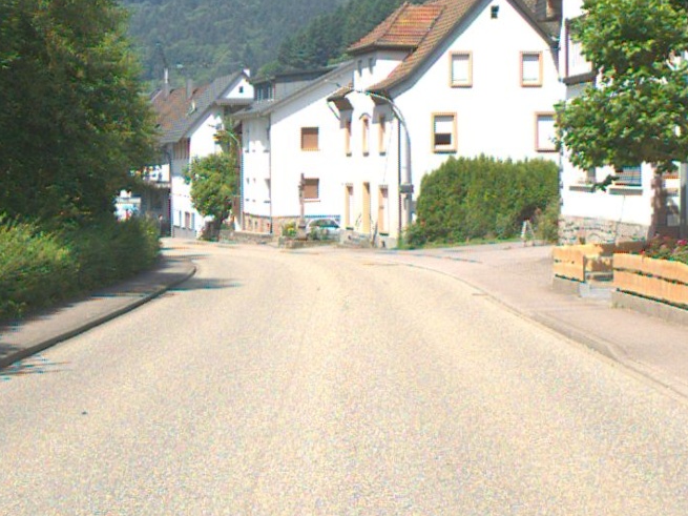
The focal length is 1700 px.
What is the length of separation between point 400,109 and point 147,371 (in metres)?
60.9

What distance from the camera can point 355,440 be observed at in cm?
1211

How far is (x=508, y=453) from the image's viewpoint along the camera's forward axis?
38.3 ft

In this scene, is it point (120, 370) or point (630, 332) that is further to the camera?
point (630, 332)

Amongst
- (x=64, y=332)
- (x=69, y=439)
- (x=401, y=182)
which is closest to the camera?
(x=69, y=439)

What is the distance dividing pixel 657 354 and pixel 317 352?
12.7ft

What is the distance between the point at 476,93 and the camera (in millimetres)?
79435

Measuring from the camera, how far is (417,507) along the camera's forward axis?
30.9 feet

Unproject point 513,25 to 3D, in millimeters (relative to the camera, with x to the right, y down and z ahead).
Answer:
(7910, -10362, 79757)

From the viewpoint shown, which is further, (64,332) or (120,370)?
(64,332)

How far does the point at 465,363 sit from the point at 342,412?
5.06 m

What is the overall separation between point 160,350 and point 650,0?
14.3 meters

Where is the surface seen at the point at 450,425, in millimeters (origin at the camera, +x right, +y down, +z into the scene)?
(817, 1232, 13276)

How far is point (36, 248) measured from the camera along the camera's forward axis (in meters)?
28.7

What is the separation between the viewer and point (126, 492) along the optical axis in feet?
32.8

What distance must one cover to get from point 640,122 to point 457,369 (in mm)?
14930

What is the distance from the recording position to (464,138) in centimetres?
7942

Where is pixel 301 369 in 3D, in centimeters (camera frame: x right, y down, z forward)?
(-45, 111, 1782)

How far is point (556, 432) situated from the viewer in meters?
12.8

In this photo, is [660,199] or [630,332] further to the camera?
[660,199]

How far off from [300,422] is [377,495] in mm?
3437

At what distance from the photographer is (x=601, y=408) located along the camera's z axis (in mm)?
14472

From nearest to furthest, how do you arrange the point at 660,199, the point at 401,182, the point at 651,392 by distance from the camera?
the point at 651,392 → the point at 660,199 → the point at 401,182
